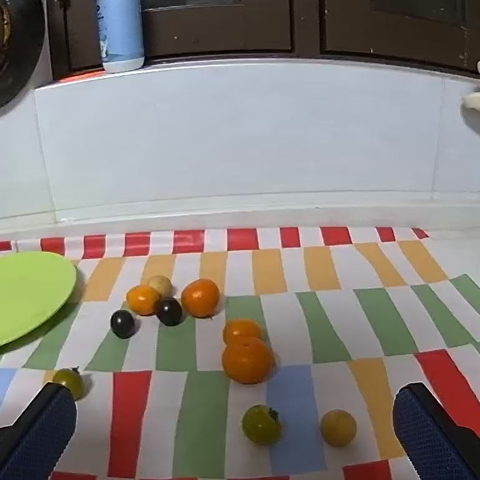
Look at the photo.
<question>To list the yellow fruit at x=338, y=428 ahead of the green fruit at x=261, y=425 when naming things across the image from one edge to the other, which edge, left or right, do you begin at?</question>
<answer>Right.</answer>
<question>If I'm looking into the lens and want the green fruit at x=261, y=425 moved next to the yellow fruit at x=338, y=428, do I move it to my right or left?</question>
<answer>Left.</answer>
